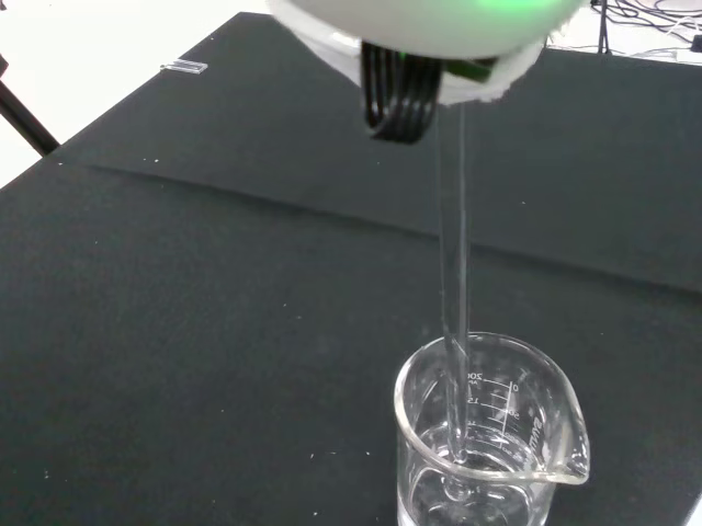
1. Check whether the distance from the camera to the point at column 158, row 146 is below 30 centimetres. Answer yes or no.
no
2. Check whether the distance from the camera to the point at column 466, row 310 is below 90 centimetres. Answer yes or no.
yes
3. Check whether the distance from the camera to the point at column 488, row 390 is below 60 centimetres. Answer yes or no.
yes
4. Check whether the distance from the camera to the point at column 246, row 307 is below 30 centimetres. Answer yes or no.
no
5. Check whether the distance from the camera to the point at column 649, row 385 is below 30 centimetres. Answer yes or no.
no
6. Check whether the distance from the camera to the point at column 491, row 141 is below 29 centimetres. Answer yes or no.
no
